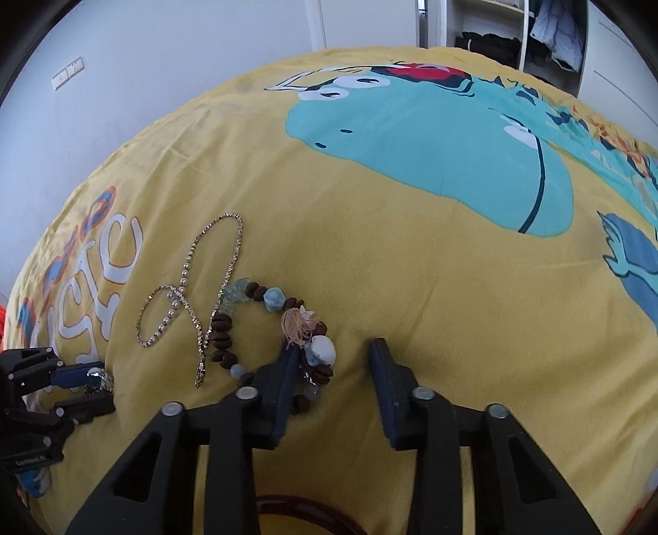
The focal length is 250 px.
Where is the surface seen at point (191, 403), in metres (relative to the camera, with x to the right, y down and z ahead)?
(-0.073, 0.062, 0.103)

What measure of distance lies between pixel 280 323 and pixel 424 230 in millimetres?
91

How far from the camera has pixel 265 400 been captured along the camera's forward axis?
0.073 meters

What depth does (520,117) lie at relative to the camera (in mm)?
222

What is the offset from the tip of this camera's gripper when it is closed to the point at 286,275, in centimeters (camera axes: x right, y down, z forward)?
(-2.7, -3.9, 0.2)

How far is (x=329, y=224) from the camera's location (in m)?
0.144

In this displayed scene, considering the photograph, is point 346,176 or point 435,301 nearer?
point 435,301

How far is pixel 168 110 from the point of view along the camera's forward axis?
937 millimetres

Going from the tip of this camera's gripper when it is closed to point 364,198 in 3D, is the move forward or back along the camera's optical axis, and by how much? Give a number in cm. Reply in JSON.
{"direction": "forward", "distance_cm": 2.3}

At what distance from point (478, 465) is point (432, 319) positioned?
0.222 feet

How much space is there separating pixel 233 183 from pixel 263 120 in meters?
0.125

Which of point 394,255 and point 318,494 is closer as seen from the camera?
point 318,494

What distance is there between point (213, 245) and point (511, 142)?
292 millimetres

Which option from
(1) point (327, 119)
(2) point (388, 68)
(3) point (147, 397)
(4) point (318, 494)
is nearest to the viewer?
(4) point (318, 494)

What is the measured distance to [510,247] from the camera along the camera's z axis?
0.123 meters

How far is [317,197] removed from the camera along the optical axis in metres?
0.158

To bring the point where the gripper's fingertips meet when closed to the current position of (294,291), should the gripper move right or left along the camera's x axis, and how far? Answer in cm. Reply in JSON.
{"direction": "left", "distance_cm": 2.1}

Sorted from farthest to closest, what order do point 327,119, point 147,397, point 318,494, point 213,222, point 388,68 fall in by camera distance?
point 388,68 > point 327,119 > point 213,222 > point 147,397 > point 318,494

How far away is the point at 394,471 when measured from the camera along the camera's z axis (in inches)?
3.09

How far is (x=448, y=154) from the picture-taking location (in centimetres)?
17.3

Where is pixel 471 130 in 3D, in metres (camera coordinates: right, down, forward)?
(0.139, -0.154, 0.198)

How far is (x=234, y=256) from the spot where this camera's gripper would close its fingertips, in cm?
8.2

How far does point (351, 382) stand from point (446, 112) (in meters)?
0.288

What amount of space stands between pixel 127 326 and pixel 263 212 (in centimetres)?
12.6

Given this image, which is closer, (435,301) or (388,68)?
(435,301)

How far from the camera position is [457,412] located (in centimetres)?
7.0

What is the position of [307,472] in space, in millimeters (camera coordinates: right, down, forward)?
(-11, 78, 82)
